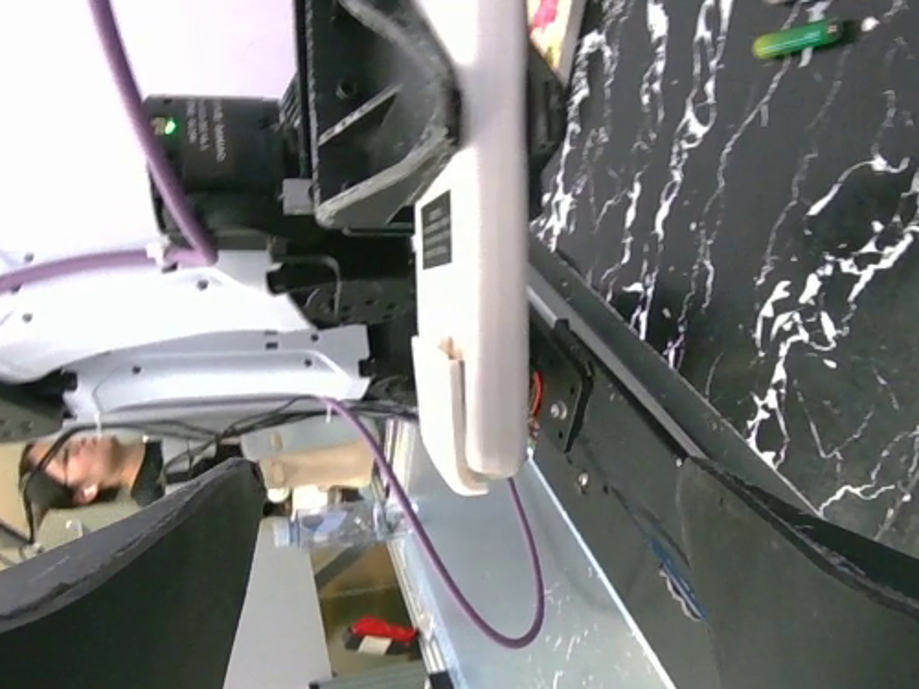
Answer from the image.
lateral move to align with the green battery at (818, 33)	Right by 14.8 cm
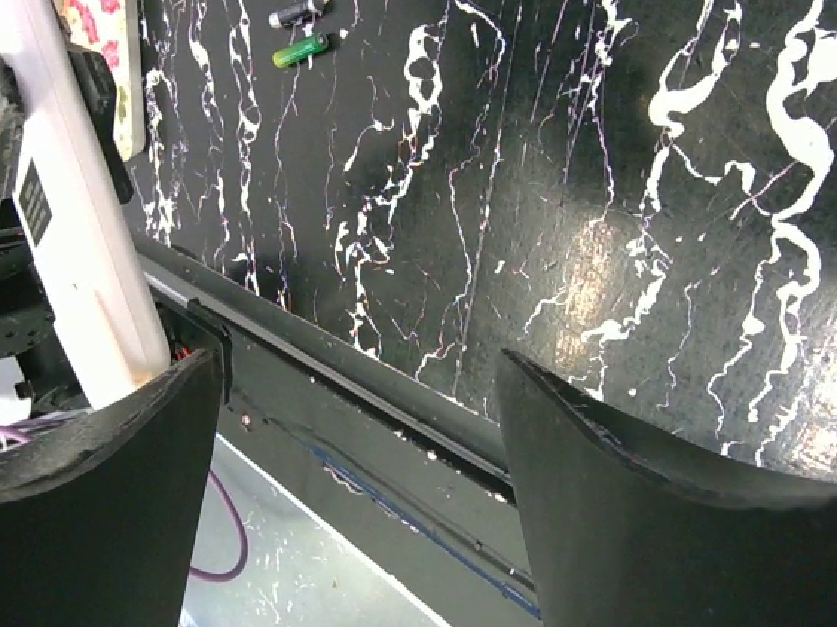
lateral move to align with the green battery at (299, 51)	Left by 3.8 cm
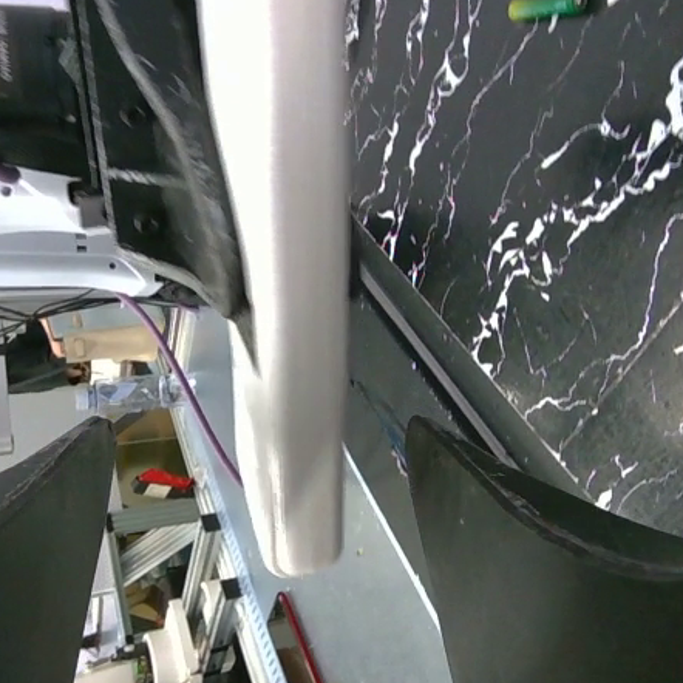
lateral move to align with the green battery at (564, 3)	Right by 14.5 cm
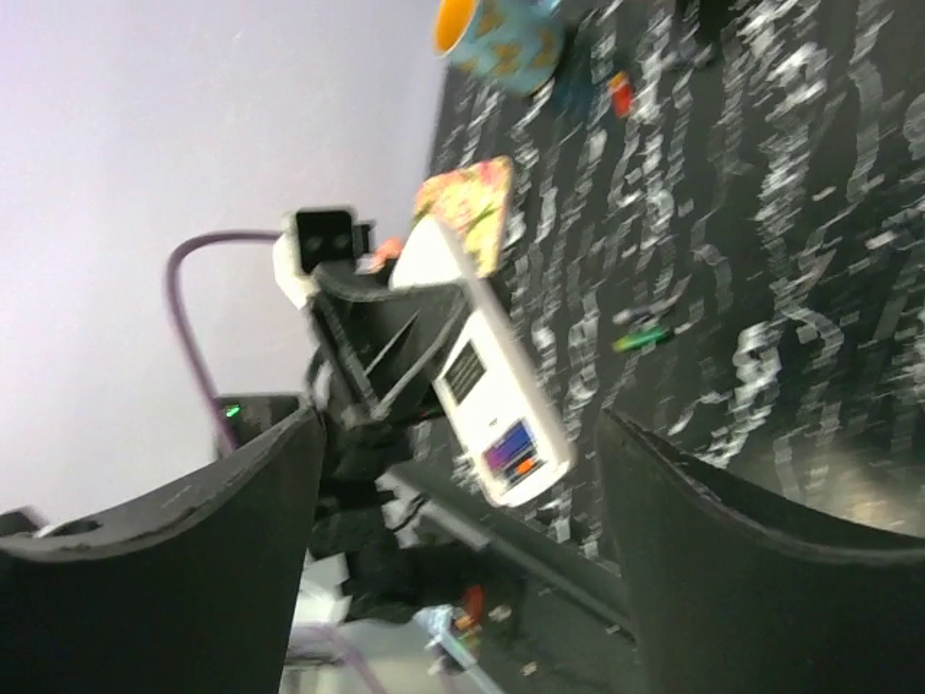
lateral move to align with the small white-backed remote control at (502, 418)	Right by 1.6 cm
